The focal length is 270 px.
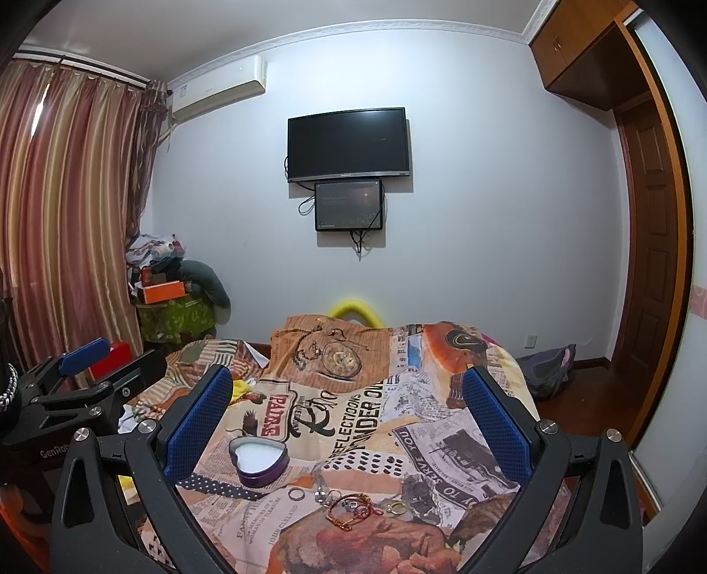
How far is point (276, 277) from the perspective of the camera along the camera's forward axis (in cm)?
178.7

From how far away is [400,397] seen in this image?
559 millimetres

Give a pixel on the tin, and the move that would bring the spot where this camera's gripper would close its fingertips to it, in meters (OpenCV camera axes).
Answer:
(258, 458), offset (-0.146, 0.241, 0.249)

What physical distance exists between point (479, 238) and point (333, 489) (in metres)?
1.56

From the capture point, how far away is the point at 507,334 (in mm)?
1570

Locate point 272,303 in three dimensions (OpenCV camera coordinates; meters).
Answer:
(-0.497, 0.080, 1.834)

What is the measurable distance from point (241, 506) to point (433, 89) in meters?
2.04

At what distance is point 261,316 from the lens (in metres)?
1.87

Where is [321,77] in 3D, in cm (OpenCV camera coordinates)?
(-15.6, -146.2, 143.0)

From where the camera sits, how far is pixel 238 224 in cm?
176.4

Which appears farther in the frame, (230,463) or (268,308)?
(268,308)

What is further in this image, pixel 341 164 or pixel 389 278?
pixel 389 278

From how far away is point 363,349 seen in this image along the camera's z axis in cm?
92.8

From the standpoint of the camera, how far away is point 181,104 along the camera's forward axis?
150.7cm

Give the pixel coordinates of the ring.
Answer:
[297, 493]

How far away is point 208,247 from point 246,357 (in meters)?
1.08

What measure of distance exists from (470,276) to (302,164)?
4.054 ft

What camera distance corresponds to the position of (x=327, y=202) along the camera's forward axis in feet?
5.06
